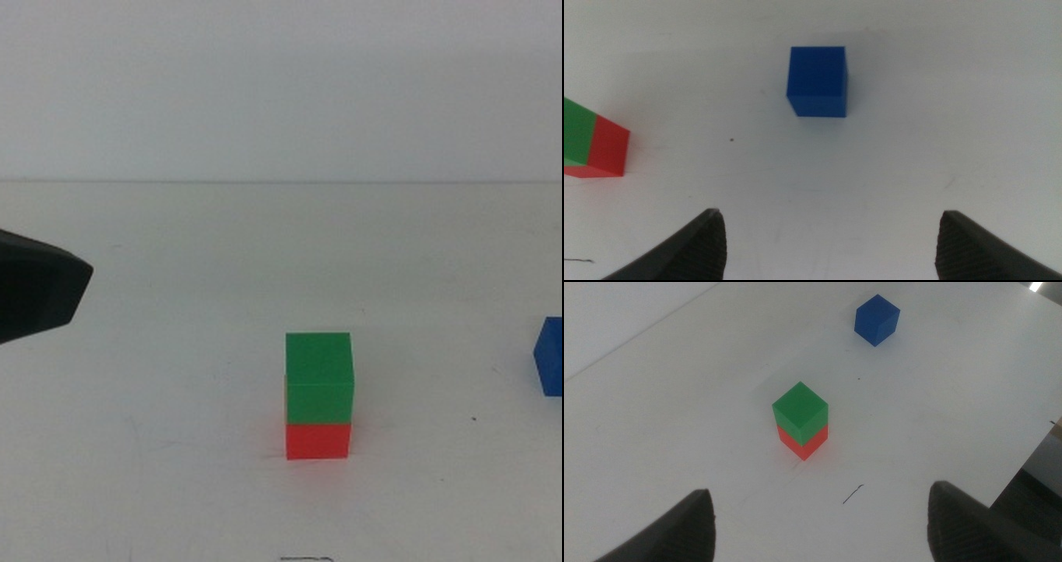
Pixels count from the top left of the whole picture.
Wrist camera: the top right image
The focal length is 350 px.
Along its own axes, the gripper should go toward the deep-blue cube near (818, 82) by 0.2cm left and 1.0cm up.
Measured along the approach axis, the fingertips are short of the deep-blue cube near (818, 82) by 21.4cm.
